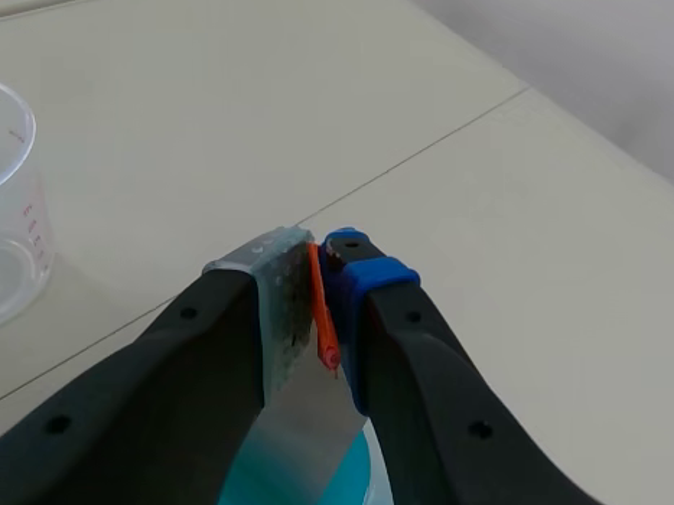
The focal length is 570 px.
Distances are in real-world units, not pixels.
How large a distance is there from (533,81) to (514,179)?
0.901 feet

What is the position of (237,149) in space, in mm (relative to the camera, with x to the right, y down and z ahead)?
(-65, -68, 375)

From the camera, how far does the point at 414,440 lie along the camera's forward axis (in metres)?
0.07

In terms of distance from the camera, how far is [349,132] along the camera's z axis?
405 millimetres

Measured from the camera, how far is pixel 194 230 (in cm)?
33.1

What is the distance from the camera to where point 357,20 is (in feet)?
1.62

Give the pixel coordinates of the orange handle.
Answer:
(322, 310)

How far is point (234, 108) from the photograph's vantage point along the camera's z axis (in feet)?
1.30

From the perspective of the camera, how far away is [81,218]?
32.2 centimetres

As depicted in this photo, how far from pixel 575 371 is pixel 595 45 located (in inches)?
15.24

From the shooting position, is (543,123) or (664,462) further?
(543,123)

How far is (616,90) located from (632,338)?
33.0 cm

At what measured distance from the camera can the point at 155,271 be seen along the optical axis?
310 mm

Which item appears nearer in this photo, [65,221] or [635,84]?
[65,221]

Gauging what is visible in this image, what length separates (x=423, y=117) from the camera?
16.99 inches

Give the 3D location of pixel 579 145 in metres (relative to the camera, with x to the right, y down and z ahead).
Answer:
(0.199, -0.088, 0.449)

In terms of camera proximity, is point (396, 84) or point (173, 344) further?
point (396, 84)

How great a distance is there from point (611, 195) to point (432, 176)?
0.477 ft
